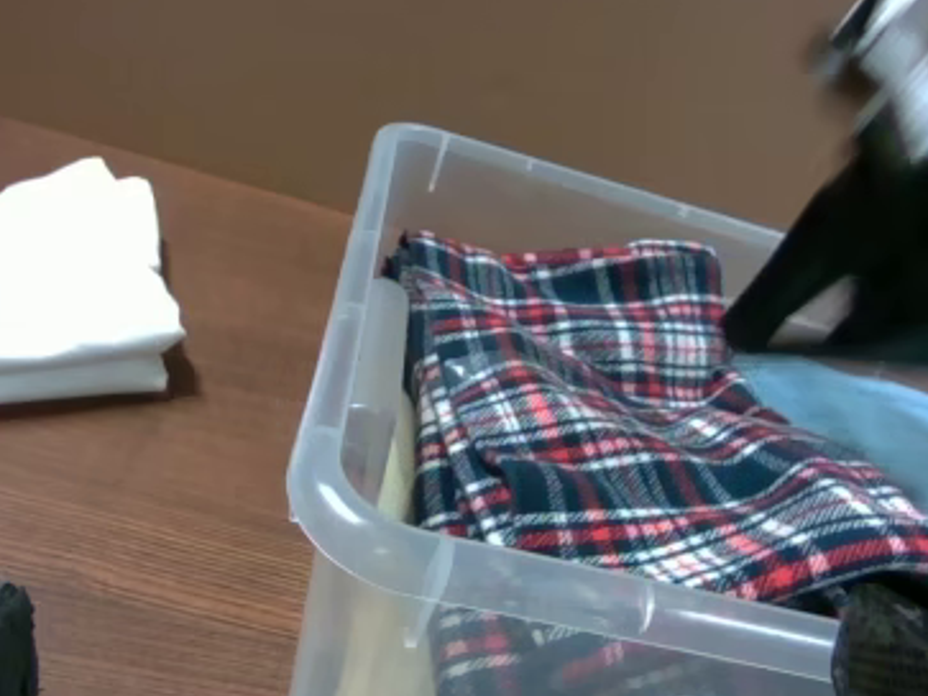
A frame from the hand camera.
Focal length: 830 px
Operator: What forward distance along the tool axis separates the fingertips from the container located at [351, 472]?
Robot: 7.6 cm
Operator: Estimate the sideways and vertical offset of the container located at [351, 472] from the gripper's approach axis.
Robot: left 1.8 cm and down 3.3 cm
